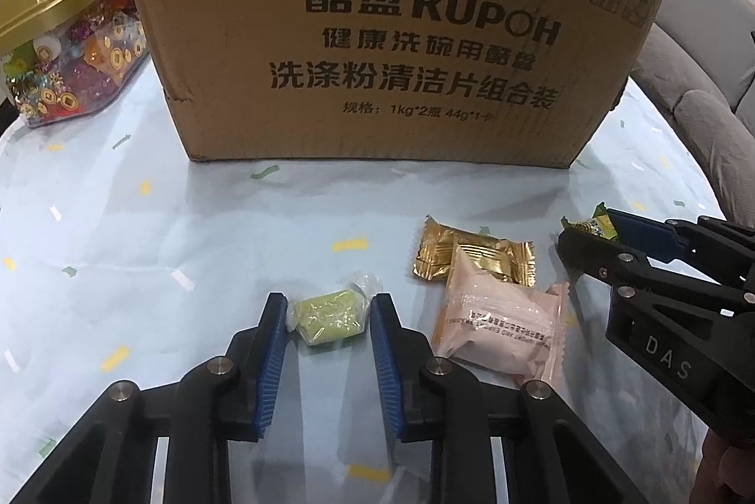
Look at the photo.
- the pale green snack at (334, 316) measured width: 17 millimeters
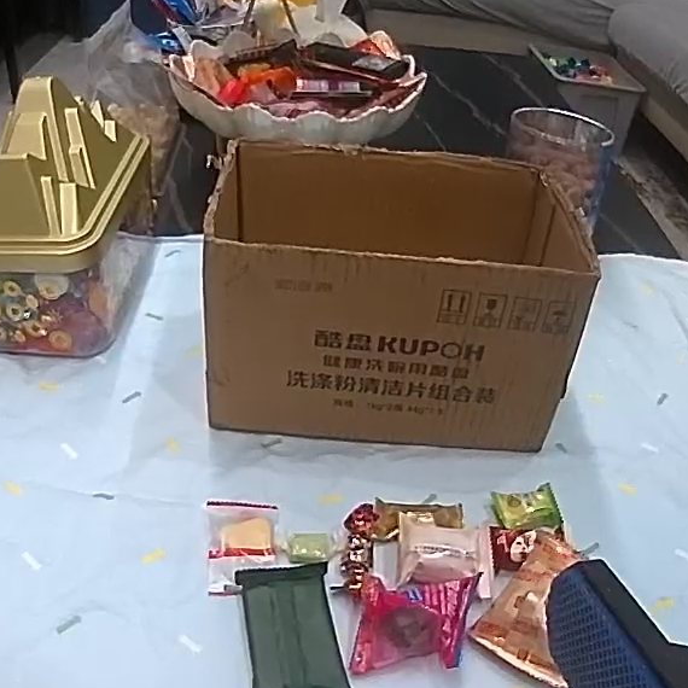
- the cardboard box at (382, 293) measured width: 229 millimeters
